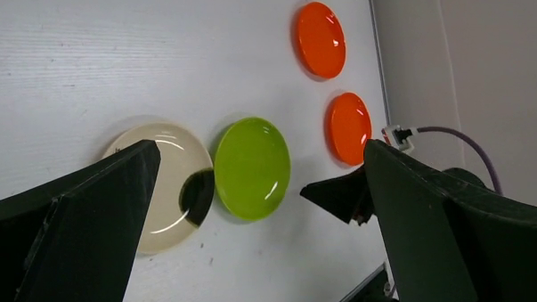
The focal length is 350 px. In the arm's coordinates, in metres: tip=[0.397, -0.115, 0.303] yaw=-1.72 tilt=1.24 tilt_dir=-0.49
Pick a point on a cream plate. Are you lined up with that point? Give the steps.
Cream plate: pixel (168, 224)
Spot straight below the gripper: (65, 167)
Offset right in the picture ≈ 0.119 m
Offset up in the picture ≈ -0.064 m
Picture right, in the arm's axes = (cos(yaw), sin(yaw)) = (cos(-1.72), sin(-1.72)) = (-0.149, -0.989)
Picture up, in the arm's axes = (-sin(yaw), cos(yaw)) = (0.989, -0.149)
Move = offset right * picture right + offset up * picture up = 0.119 * (-0.149, -0.989) + (-0.064) * (0.989, -0.149) = (-0.081, -0.108) m
New position = tip + move = (0.397, -0.115) + (-0.081, -0.108) = (0.316, -0.223) m
Distance to move = sqrt((-0.081)^2 + (-0.108)^2) = 0.135 m
Lined up (within 0.02 m)? 0.135 >= 0.02, so no
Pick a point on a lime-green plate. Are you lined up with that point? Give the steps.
Lime-green plate: pixel (251, 167)
Spot straight below the gripper: (65, 167)
Offset right in the picture ≈ 0.250 m
Offset up in the picture ≈ 0.007 m
Picture right, in the arm's axes = (cos(yaw), sin(yaw)) = (cos(-1.72), sin(-1.72)) = (-0.149, -0.989)
Picture up, in the arm's axes = (-sin(yaw), cos(yaw)) = (0.989, -0.149)
Move = offset right * picture right + offset up * picture up = 0.250 * (-0.149, -0.989) + 0.007 * (0.989, -0.149) = (-0.030, -0.248) m
New position = tip + move = (0.397, -0.115) + (-0.030, -0.248) = (0.367, -0.363) m
Distance to move = sqrt((-0.030)^2 + (-0.248)^2) = 0.250 m
Lined up (within 0.02 m)? 0.250 >= 0.02, so no
